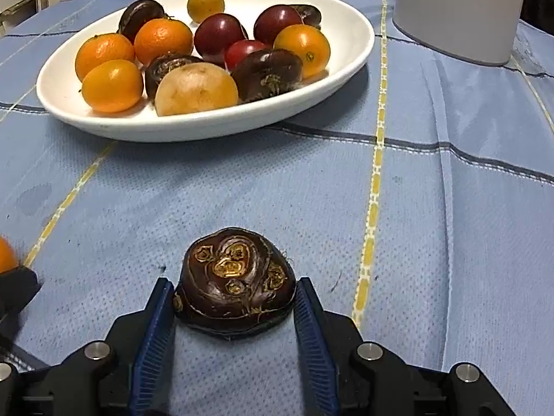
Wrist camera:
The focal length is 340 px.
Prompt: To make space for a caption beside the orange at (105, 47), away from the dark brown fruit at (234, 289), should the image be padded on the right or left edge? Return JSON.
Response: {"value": "left"}

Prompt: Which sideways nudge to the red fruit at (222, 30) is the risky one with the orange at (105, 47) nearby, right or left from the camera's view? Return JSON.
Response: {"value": "left"}

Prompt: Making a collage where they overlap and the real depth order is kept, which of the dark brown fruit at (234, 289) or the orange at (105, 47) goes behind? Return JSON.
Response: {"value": "the orange"}

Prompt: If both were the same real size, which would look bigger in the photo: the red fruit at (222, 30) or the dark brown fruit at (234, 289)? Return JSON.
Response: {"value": "the dark brown fruit"}

